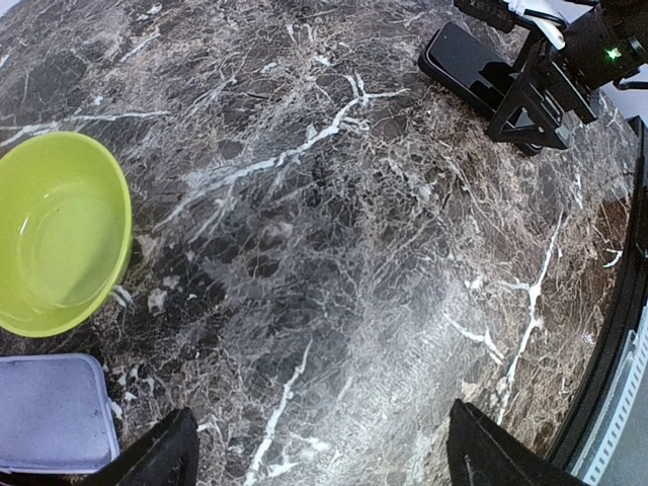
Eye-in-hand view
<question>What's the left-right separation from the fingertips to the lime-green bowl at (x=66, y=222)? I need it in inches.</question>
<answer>My estimate is 6.3 inches to the left.</answer>
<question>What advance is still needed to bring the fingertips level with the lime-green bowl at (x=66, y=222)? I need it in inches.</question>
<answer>The lime-green bowl at (x=66, y=222) is 4.2 inches ahead.</answer>
